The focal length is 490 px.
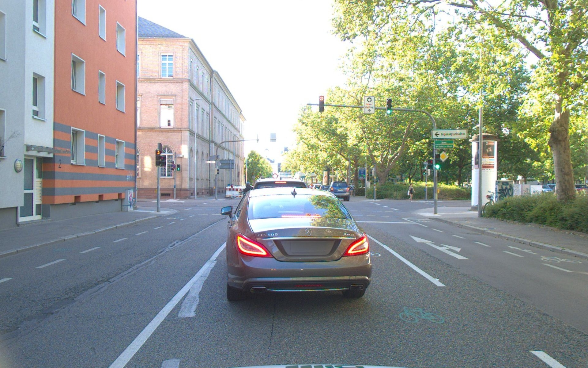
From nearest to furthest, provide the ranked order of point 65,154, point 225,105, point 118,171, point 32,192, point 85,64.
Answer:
point 32,192, point 65,154, point 85,64, point 118,171, point 225,105

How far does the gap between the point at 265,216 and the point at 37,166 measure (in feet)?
47.1

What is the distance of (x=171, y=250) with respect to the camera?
11.5 meters

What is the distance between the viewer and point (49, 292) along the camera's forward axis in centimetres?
726

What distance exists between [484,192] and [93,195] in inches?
813

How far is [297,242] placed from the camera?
18.8 ft

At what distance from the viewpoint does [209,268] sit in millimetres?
9033

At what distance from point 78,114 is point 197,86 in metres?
29.4

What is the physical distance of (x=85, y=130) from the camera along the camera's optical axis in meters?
20.5

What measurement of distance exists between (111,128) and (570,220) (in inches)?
767

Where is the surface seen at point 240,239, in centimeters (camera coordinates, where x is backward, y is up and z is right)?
(-598, -67, -70)

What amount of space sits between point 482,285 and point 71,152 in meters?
14.9

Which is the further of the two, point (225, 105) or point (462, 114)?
point (225, 105)

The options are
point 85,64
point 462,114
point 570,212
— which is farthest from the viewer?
point 462,114

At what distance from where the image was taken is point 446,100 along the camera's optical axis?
155 feet

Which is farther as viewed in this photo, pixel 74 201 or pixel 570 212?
pixel 74 201

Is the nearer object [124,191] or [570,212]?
[570,212]

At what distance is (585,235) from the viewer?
14.6 meters

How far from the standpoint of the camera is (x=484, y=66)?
20.7 m

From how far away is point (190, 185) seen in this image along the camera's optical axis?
149 feet

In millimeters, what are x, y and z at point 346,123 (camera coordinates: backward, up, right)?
(-57175, 6365, 5509)

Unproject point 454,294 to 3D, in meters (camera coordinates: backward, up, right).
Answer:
(-6.98, -1.53, 2.20)

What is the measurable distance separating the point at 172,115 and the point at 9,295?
3887cm
